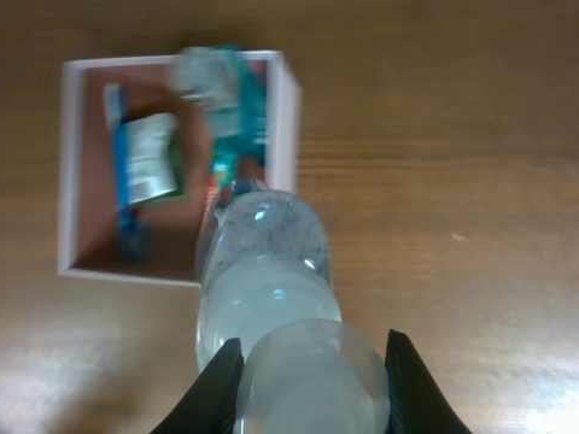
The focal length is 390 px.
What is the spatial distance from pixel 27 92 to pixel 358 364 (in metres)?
0.547

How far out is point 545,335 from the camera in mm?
349

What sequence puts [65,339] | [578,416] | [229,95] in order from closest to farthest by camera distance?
1. [229,95]
2. [578,416]
3. [65,339]

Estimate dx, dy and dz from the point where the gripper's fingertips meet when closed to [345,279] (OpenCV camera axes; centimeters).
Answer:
(5.5, 2.7, 29.4)

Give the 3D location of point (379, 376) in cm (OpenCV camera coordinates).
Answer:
(1.7, 2.9, 7.2)

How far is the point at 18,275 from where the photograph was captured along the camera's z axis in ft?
1.554

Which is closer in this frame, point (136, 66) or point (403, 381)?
point (403, 381)

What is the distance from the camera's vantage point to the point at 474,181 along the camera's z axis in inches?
14.30

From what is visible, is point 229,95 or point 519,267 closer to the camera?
point 229,95

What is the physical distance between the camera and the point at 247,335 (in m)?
0.098

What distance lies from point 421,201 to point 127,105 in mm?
325

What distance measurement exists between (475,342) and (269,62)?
311 millimetres

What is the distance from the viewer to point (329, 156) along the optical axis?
15.45 inches

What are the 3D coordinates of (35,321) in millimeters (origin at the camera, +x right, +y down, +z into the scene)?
(-305, 126, 469)

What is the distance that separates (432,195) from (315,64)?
17.6 cm

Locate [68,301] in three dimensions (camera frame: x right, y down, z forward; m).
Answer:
(-0.260, 0.100, 0.459)

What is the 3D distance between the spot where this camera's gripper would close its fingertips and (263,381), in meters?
0.024

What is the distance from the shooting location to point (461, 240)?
1.199 ft

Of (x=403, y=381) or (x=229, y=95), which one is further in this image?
(x=229, y=95)

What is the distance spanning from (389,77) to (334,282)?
0.685 feet

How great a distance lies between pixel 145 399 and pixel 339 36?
44.3 centimetres

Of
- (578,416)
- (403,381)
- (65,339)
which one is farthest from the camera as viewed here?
(65,339)

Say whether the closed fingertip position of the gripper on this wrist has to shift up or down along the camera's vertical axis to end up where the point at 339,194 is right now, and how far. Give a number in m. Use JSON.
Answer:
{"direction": "up", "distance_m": 0.057}

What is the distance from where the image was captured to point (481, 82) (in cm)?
36.2

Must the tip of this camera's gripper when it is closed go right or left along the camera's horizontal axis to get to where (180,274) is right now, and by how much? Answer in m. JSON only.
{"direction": "left", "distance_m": 0.105}

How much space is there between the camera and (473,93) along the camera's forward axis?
36.4 centimetres

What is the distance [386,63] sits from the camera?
0.381 m
